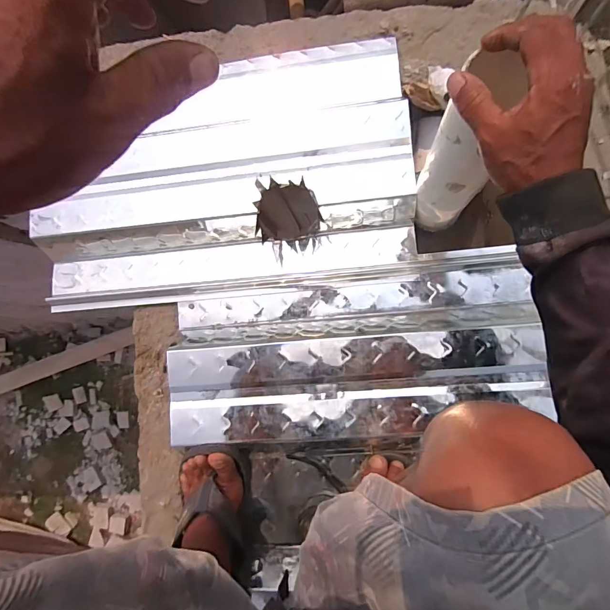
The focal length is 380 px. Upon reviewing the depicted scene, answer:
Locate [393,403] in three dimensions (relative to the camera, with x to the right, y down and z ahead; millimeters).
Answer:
(120, 133, 520)

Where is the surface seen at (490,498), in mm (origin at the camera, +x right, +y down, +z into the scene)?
(80, 84, 166)

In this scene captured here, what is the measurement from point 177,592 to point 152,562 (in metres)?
0.041

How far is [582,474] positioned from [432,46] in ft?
2.096

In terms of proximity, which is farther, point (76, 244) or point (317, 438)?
point (76, 244)

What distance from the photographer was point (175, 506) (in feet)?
1.979

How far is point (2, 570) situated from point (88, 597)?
0.050m

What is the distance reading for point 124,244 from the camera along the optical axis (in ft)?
2.052

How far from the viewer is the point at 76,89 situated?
4.70 inches

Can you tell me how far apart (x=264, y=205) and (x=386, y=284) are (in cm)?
21.5

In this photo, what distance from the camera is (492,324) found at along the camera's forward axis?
0.510m

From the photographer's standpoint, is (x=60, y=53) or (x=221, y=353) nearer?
(x=60, y=53)

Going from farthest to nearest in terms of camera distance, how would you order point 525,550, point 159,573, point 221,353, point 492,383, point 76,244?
point 76,244 > point 221,353 > point 492,383 > point 159,573 > point 525,550

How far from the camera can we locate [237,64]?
0.633 meters

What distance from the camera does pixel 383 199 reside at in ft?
1.809

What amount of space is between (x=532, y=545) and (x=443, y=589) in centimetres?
4.7

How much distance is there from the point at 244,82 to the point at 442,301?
1.528 ft

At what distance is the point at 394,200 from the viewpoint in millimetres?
550

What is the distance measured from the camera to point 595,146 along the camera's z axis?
542 mm

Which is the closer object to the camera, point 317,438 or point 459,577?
point 459,577

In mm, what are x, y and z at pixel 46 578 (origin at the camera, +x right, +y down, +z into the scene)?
(-137, 145, 206)

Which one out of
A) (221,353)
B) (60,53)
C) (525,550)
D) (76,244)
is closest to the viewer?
(60,53)

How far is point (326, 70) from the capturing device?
60.5 centimetres
